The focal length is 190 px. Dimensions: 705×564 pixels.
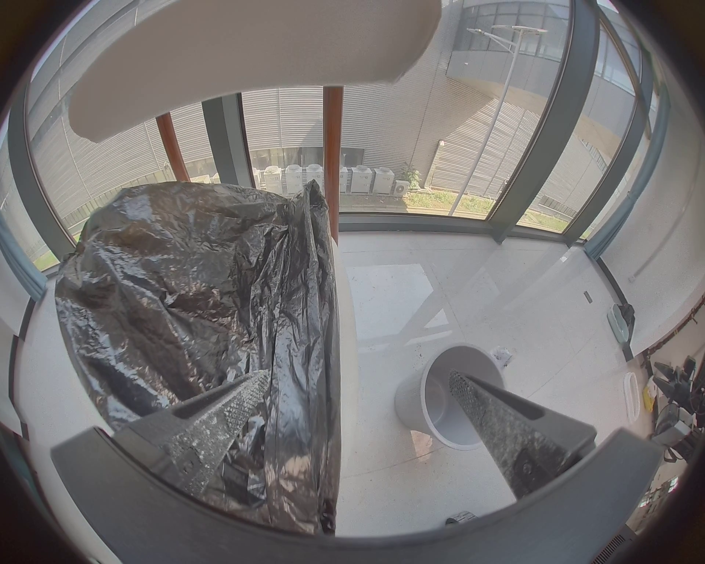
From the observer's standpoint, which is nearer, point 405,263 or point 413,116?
point 413,116

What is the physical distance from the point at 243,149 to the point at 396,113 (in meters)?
0.572

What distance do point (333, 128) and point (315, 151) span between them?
1.716ft

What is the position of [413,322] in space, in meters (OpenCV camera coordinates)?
(0.230, 0.156, 0.699)

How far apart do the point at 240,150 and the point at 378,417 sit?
3.174ft

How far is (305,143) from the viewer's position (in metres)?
0.604

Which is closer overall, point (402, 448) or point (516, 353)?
point (402, 448)

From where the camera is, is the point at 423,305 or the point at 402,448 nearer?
the point at 402,448

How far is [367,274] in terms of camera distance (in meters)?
0.809

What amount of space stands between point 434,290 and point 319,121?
0.813 meters

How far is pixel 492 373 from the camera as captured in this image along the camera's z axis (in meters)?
0.354

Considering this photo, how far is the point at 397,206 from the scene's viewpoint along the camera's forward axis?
3.067ft

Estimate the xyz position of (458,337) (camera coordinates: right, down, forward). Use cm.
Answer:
(41.5, 22.3, 67.8)

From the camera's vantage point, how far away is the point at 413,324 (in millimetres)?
695

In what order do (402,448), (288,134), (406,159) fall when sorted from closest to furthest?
(402,448) → (288,134) → (406,159)

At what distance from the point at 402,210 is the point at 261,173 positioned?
704mm

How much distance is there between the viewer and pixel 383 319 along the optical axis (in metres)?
0.691

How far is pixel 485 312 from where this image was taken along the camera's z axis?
2.517 ft

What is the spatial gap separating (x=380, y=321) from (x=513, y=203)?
86.2cm

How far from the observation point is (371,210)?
0.927 metres

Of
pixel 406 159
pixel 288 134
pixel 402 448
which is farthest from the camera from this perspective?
pixel 406 159

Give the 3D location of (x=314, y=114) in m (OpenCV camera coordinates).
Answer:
(-0.135, -0.578, 0.522)

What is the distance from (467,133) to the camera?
642mm
